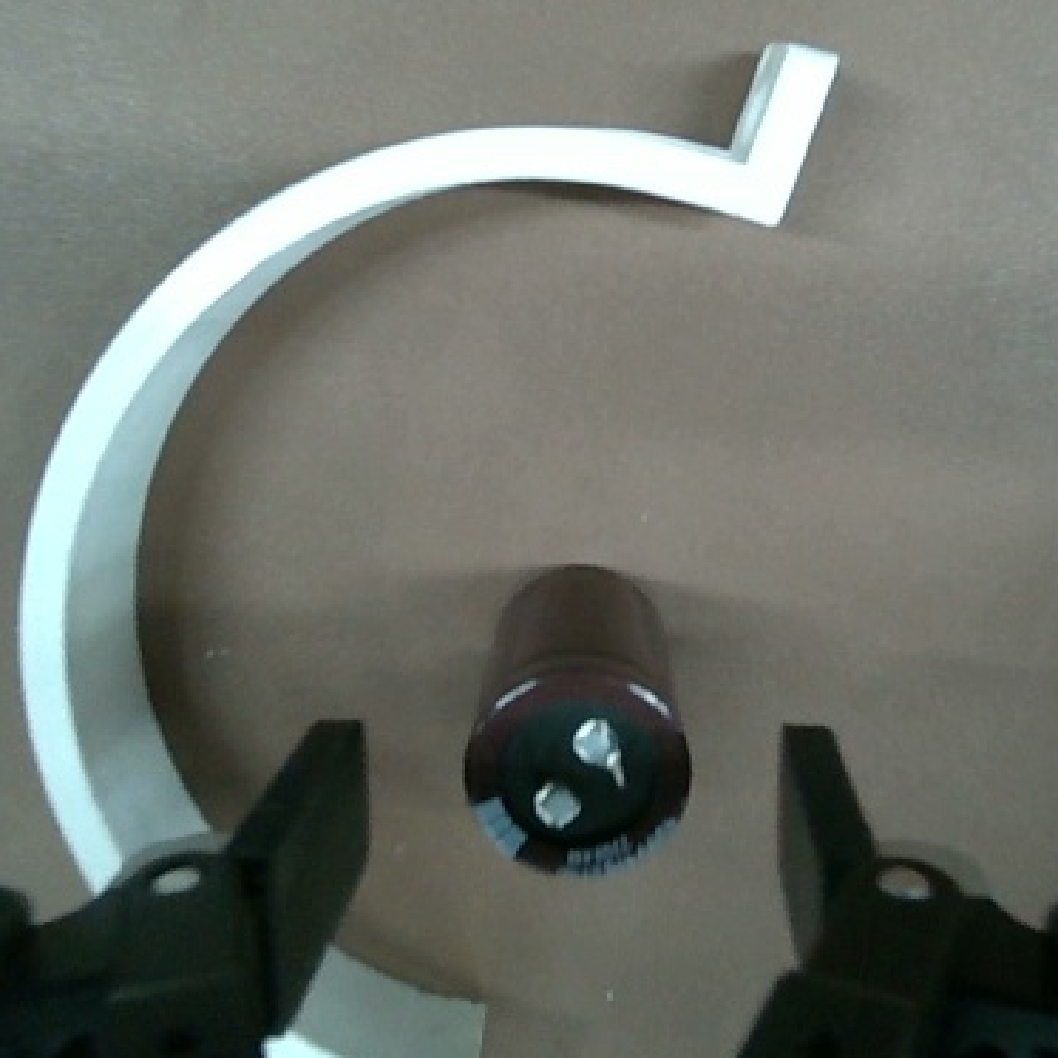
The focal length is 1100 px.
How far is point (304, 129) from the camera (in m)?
0.172
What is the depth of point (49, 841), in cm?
18.9
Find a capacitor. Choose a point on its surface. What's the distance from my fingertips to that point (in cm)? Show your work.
Where the fingertips would meet: at (569, 816), depth ≈ 16.4 cm
Capacitor: at (577, 750), depth ≈ 13.9 cm
Forward = object depth - fingertip depth = 13.9 - 16.4 = -2.5 cm
Right of the fingertips ≈ 0.3 cm
Down from the fingertips ≈ -1.8 cm
Distance = √(forward² + right² + down²) = √((-2.5)² + 0.3² + (-1.8)²) = 3.1 cm
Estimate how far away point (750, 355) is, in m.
0.179
